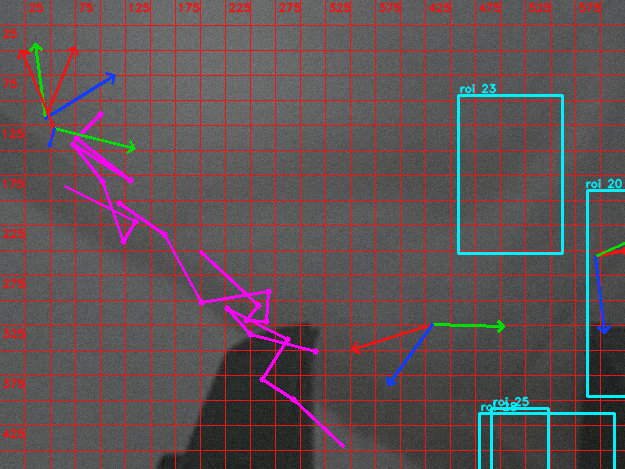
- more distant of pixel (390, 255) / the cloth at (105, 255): cloth at (105, 255)
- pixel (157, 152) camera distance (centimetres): 12.4
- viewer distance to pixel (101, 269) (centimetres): 14.3
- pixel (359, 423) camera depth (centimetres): 11.3
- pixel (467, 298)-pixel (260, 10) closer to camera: pixel (467, 298)
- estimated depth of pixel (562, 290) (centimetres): 10.6
